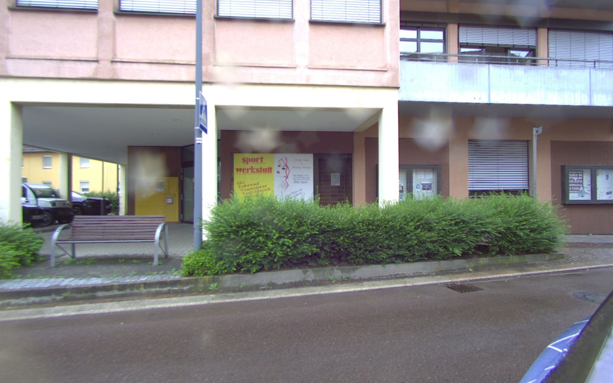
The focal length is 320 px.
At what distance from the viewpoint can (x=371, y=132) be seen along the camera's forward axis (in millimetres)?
9755

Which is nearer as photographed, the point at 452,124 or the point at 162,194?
the point at 452,124

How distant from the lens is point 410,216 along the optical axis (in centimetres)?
594

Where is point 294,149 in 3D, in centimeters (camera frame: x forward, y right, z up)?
(952, -35, 122)

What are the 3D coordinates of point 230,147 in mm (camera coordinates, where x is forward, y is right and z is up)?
(9347, -2235, 1233)

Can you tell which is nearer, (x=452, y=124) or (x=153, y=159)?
(x=452, y=124)

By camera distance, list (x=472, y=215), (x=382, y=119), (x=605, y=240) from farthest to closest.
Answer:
1. (x=605, y=240)
2. (x=382, y=119)
3. (x=472, y=215)

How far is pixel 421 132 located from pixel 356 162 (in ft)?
7.26

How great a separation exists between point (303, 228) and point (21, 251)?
4.95m

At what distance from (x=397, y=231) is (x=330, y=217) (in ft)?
4.26

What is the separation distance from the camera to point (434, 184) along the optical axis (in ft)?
33.1

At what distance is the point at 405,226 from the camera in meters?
5.85

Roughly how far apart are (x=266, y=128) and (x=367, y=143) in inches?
122

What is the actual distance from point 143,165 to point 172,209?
1.97 metres

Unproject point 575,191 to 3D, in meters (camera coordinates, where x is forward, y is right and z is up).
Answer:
(10.54, 8.73, -0.01)

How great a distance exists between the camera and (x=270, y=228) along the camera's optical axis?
17.0 feet

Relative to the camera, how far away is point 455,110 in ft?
31.8

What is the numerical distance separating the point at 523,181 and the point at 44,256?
511 inches

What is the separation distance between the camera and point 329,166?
1066 centimetres

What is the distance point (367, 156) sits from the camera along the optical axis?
32.0 ft

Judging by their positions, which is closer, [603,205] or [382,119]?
[382,119]

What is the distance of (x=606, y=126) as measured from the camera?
1053 cm

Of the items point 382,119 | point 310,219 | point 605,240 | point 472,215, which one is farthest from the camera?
point 605,240
